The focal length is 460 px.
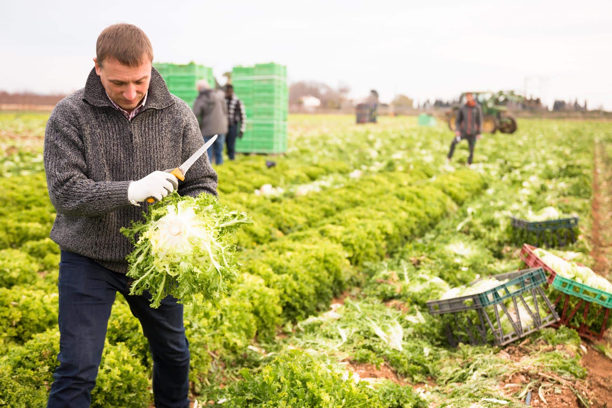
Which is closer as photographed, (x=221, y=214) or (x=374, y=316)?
(x=221, y=214)

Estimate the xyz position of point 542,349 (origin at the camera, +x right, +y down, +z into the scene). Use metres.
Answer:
(2.25, 1.39, 4.39)

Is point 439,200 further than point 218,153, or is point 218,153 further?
point 218,153

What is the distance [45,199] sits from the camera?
9.09 m

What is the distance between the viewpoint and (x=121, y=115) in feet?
8.80

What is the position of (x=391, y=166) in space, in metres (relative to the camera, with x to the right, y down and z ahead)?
(3.06, -1.35, 16.53)

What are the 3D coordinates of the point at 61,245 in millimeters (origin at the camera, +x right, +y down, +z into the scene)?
(-1433, 245, 2691)

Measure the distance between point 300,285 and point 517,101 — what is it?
31895 mm

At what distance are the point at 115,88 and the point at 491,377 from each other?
368cm

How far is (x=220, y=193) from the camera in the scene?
10227 millimetres

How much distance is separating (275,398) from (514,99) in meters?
33.8

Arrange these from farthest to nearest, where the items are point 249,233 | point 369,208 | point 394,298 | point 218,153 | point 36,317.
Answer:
point 218,153, point 369,208, point 249,233, point 394,298, point 36,317

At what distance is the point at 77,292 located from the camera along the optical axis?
8.48ft

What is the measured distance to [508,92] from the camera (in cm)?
3144

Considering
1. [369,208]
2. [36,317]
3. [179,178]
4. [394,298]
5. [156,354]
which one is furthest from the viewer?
[369,208]

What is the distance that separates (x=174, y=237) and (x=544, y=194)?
11.4 metres

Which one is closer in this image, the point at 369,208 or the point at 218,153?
the point at 369,208

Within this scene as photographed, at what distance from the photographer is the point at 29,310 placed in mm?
4445

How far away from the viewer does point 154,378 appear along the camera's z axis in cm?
336

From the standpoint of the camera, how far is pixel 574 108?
217ft

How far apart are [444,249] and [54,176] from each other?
5.80 metres

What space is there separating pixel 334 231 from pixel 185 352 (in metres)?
4.24

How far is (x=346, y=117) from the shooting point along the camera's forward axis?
6328 centimetres
